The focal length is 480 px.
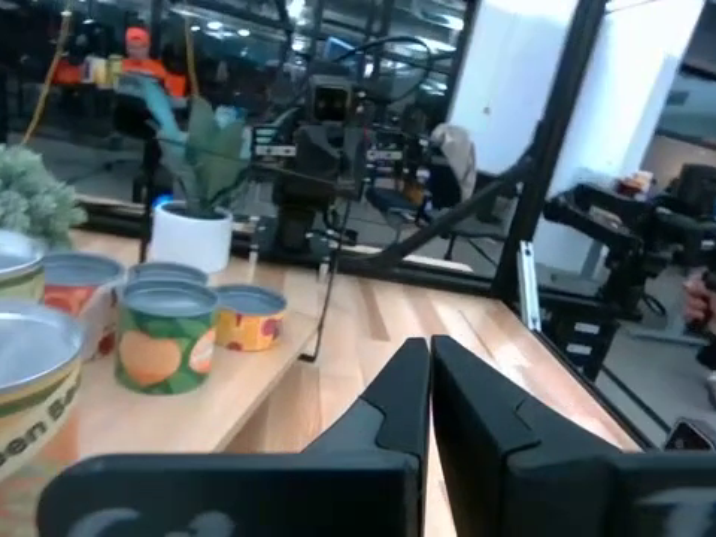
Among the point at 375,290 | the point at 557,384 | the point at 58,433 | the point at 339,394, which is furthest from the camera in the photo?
the point at 375,290

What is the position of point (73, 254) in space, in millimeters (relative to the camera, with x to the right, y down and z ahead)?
(-206, -10, 361)

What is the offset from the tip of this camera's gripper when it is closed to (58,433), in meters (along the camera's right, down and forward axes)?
(-0.119, 0.036, 0.061)

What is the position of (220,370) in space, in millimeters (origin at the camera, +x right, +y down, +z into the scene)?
(-101, 75, 359)

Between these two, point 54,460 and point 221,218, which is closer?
point 54,460

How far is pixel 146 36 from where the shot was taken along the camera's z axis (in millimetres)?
3271

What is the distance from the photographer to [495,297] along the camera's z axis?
821 millimetres

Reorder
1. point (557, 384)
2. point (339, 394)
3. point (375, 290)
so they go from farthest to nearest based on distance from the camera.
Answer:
point (375, 290) > point (557, 384) > point (339, 394)

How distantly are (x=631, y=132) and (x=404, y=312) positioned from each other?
11.075 feet

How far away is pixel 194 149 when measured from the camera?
0.612 metres

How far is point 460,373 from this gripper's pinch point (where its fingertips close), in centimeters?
2.6

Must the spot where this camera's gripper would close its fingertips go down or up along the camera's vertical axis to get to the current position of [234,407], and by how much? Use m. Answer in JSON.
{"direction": "down", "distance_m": 0.071}

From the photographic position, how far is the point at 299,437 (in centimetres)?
37.2

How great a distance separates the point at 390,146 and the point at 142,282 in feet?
1.214

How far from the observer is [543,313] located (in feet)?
2.717

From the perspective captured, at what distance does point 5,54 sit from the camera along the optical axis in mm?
3427

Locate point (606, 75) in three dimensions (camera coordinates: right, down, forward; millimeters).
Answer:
(1803, -1402, 3407)

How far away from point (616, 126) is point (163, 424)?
150.29 inches

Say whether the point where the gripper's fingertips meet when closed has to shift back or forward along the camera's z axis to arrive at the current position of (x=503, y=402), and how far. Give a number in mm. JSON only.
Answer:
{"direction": "back", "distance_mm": 38}

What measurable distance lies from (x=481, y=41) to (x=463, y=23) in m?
0.190

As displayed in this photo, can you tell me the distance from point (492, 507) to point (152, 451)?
254mm

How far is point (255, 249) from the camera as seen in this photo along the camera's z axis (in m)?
0.734

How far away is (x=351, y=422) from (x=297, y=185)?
55.0 cm

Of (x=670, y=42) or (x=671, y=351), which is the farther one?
(x=671, y=351)

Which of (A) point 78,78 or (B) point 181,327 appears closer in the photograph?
(B) point 181,327

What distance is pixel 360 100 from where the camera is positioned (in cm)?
59.4

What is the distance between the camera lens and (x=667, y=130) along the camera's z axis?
3467 millimetres
